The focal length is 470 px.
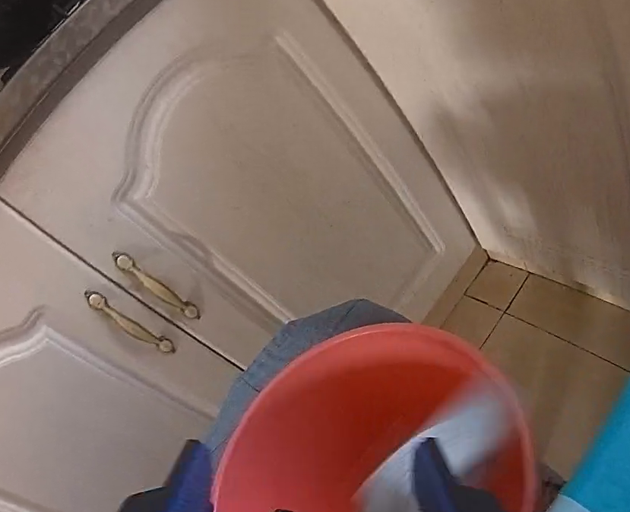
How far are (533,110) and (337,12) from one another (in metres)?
0.26

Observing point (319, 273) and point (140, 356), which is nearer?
point (140, 356)

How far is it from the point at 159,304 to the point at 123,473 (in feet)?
0.80

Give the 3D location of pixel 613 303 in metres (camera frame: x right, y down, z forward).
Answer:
(0.461, 0.055, 0.618)

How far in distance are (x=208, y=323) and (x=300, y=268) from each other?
5.57 inches

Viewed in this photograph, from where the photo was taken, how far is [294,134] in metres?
0.56

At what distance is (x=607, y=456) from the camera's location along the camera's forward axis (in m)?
0.11

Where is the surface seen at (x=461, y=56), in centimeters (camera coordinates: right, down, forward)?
(15.4, -21.9, 45.7)

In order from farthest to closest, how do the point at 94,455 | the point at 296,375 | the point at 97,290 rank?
the point at 94,455 → the point at 97,290 → the point at 296,375

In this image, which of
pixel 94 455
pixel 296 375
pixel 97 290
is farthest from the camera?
pixel 94 455

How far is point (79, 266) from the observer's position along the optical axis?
0.46 metres

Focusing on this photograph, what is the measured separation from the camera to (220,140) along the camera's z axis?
515 millimetres

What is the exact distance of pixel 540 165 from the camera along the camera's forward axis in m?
0.51

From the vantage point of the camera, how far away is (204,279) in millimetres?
547

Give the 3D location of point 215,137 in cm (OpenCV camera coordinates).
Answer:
(-11.1, -13.6, 51.1)

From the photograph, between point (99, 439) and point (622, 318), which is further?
point (622, 318)

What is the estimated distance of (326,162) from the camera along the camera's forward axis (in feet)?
1.97

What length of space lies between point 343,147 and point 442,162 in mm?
164

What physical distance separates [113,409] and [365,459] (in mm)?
326

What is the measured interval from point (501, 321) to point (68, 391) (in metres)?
0.70

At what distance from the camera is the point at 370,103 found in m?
0.61

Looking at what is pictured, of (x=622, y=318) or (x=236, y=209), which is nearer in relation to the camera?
(x=236, y=209)

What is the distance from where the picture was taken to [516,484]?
0.19 m
